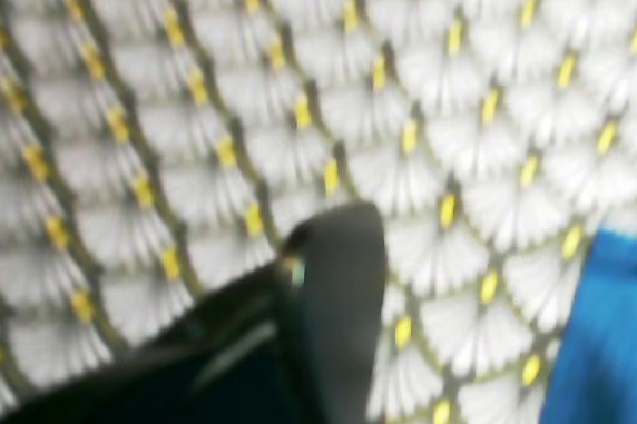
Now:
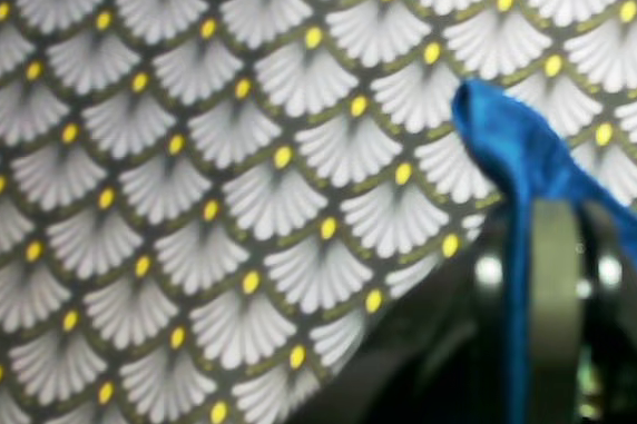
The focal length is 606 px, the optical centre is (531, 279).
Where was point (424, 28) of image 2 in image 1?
out of view
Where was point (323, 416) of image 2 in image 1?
on the gripper
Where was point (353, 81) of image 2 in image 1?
out of view
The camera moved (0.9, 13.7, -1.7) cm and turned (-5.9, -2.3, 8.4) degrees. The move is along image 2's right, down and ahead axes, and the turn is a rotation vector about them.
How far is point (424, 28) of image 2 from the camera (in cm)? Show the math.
Same point in image 1: out of view, so can't triangulate
Estimated depth ~ 19.4 cm
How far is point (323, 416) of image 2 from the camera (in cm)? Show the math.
Same point in image 1: it moves with the camera, so can't triangulate
Estimated depth ~ 6.9 cm
